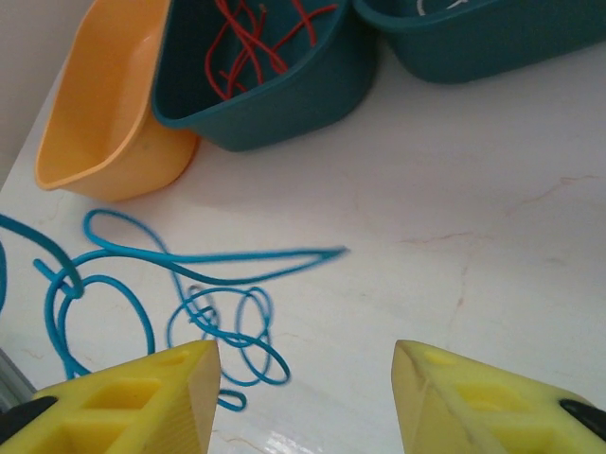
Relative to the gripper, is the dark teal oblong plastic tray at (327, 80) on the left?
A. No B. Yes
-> A. No
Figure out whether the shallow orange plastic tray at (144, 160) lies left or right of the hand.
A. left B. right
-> A. left
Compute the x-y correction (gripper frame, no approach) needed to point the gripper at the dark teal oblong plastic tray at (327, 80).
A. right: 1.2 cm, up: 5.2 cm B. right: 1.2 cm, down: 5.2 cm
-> A. right: 1.2 cm, up: 5.2 cm
